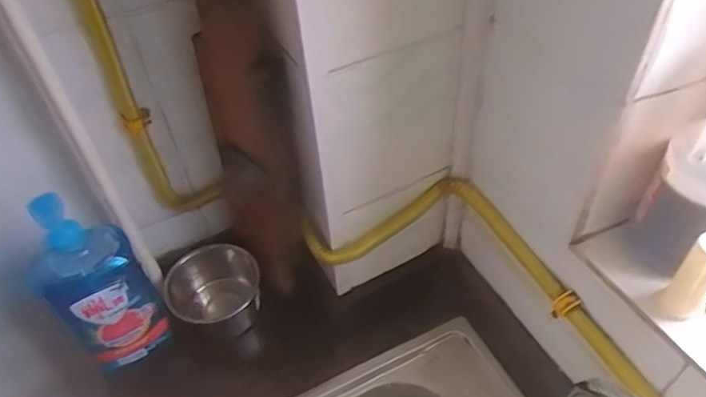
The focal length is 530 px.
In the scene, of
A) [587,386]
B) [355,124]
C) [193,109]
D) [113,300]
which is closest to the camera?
[587,386]

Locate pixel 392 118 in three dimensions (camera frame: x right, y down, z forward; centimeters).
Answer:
(4.5, -8.9, 59.7)

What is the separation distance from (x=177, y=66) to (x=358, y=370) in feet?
1.501

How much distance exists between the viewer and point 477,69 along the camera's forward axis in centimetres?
58.0

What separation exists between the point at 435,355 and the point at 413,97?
14.70 inches

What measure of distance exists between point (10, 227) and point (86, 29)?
26.9cm

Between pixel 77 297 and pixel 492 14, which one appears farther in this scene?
pixel 77 297

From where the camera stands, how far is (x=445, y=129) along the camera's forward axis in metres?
0.634

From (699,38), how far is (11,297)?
0.837 metres

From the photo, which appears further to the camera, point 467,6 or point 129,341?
point 129,341

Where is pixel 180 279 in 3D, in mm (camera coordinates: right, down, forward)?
(-266, 125, 825)

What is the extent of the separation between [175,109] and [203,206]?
157 millimetres

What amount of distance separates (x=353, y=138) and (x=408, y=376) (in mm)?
360

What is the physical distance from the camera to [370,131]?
1.961ft

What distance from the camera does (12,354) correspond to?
77.6 centimetres

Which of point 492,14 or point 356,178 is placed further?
point 356,178

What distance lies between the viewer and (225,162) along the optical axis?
0.720 metres

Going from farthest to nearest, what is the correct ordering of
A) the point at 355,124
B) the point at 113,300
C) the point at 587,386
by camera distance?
the point at 113,300
the point at 355,124
the point at 587,386

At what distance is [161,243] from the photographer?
0.802 m

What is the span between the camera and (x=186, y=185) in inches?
30.54

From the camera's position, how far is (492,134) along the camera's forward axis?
65.1 cm

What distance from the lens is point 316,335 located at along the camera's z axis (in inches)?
32.14

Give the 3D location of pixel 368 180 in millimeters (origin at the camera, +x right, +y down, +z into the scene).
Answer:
(18, -22, 642)
